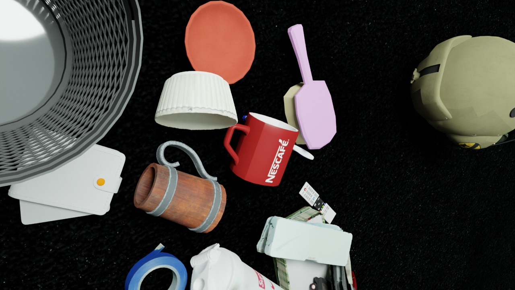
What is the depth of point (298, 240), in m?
0.637
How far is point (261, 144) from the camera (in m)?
0.558
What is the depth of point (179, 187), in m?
0.507
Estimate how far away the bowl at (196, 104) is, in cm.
52.3
